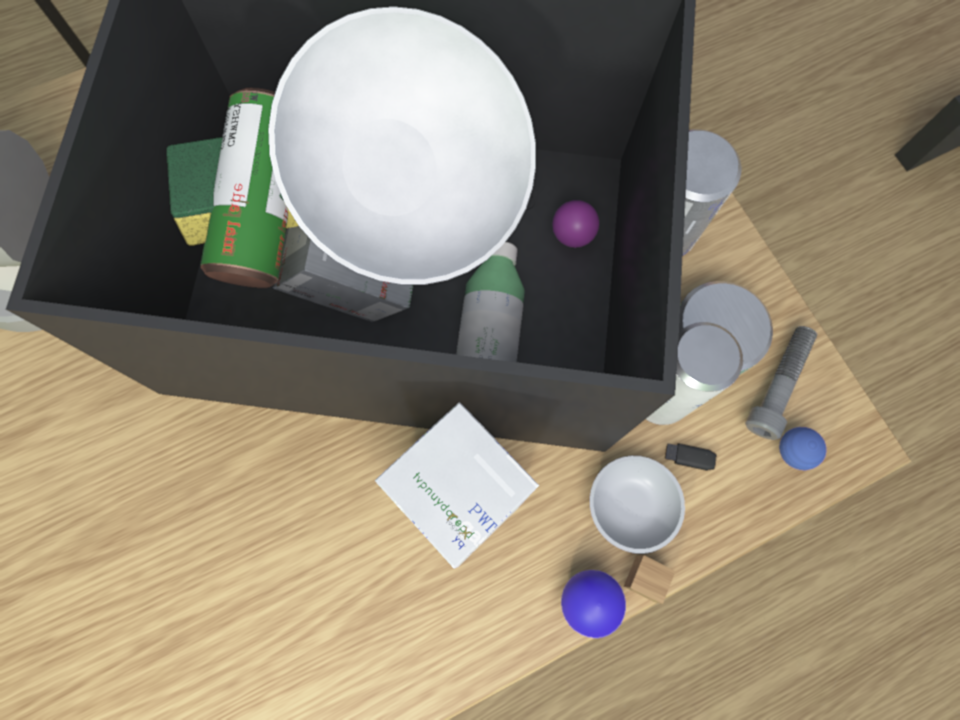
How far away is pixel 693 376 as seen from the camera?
1.665 feet

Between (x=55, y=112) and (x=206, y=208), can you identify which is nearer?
(x=206, y=208)

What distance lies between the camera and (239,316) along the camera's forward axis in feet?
2.138

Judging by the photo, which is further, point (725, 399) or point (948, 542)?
point (948, 542)

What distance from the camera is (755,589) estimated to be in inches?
54.64

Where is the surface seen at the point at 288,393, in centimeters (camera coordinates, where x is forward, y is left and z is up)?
(55.5, 15.0, -2.6)

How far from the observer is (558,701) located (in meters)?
1.326

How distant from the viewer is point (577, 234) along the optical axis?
25.32 inches

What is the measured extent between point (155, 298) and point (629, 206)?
1.340 ft

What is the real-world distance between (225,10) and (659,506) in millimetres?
545

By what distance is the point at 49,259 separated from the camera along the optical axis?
1.460ft

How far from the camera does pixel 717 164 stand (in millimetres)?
569

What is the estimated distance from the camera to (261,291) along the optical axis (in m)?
0.659

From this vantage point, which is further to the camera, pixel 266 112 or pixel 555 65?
pixel 555 65

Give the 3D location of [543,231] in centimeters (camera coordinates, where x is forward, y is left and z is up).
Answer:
(68.1, -6.1, 12.3)

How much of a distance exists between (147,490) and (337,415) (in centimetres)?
17.4

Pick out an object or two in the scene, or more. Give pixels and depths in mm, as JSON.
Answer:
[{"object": "box", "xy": [457, 485], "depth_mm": 424}, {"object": "bolt", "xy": [782, 386], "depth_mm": 620}]

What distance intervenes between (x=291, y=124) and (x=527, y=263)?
26.8cm
